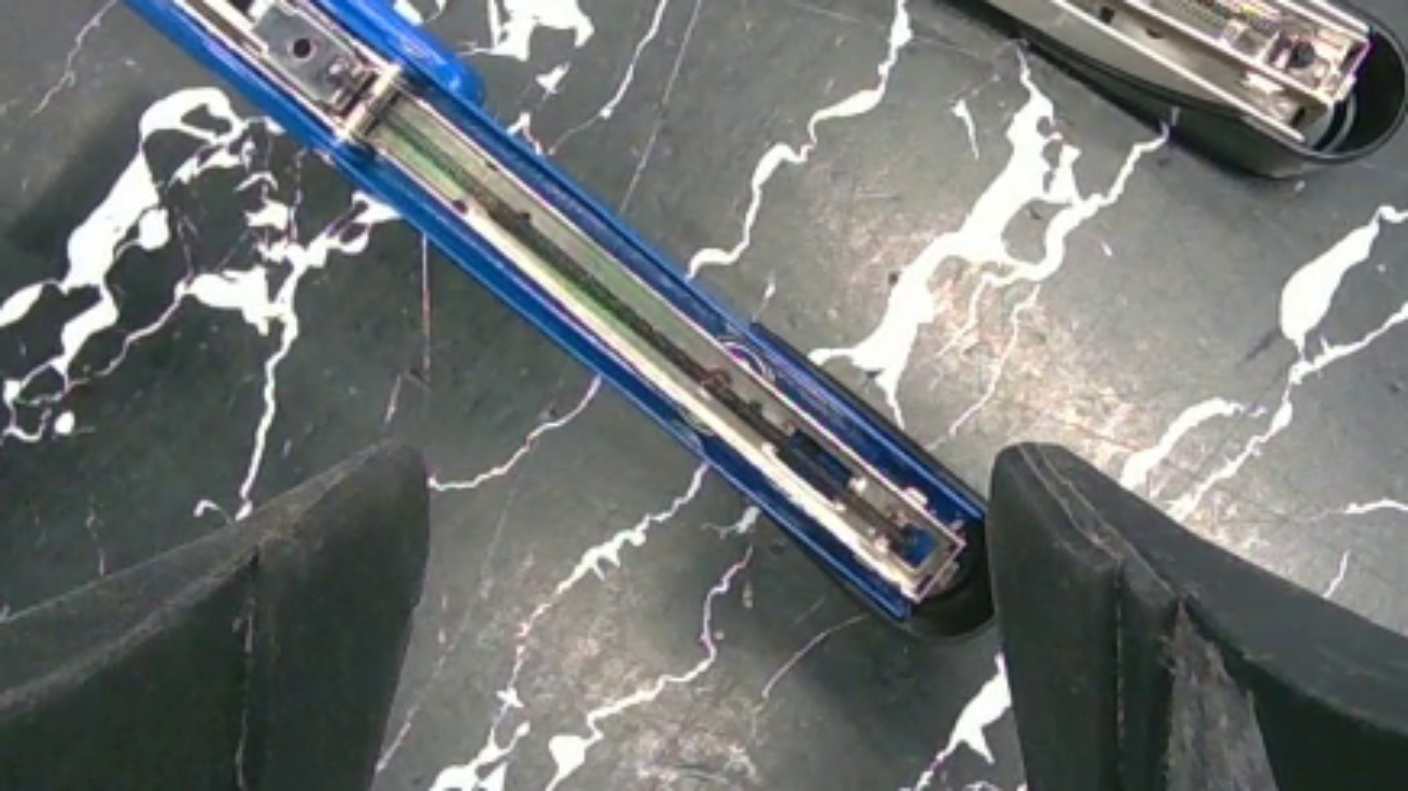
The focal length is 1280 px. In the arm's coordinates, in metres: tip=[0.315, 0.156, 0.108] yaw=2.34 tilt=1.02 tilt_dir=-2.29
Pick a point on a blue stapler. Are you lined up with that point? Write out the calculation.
Blue stapler: at (392, 117)
Where the gripper would land if it went straight down: (769, 475)
Gap right in the image ~ -0.069 m
Gap up in the image ~ 0.065 m
Image right, in the arm's axes = (cos(yaw), sin(yaw)) = (cos(2.34), sin(2.34)) = (-0.696, 0.718)
Image up, in the arm's axes = (-sin(yaw), cos(yaw)) = (-0.718, -0.696)
Move = gap right * image right + gap up * image up = -0.069 * (-0.696, 0.718) + 0.065 * (-0.718, -0.696) = (0.001, -0.095) m
New position = tip + move = (0.315, 0.156) + (0.001, -0.095) = (0.316, 0.061) m
Distance to move = sqrt(0.001**2 + (-0.095)**2) = 0.095 m
Lined up (within 0.02 m)? 0.095 >= 0.02, so no
